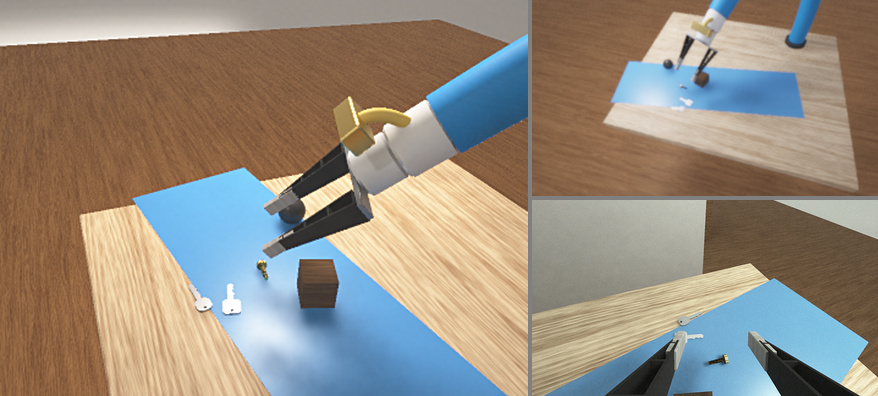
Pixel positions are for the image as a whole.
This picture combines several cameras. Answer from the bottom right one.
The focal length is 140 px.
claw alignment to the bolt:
Right by 1cm; down by 6cm.
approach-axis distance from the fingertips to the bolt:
5cm.
